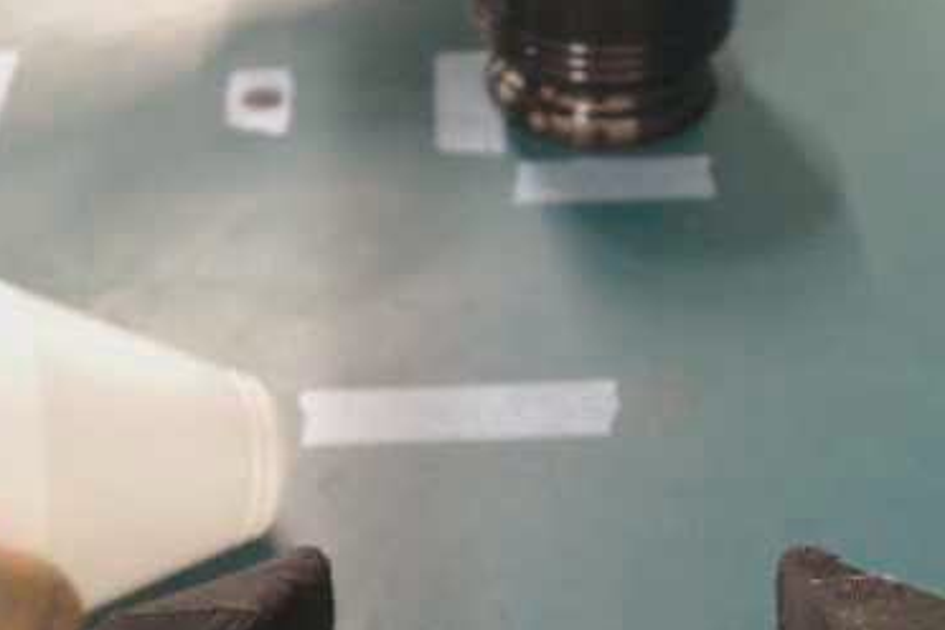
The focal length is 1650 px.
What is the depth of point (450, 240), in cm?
41.4
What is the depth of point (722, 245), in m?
0.41
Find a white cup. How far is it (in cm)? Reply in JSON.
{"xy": [49, 443], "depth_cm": 28.0}
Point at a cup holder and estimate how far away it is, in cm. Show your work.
Position in the image: (600, 11)
Edge pixels: (481, 27), (730, 27)
Size in the image = 730 − 481 = 249 px
True size ≈ 6.6 cm
Distance from the camera = focal length × true size / size in the image = 1650 × 6.6 / 249 = 43.7 cm
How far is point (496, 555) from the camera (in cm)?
34.2
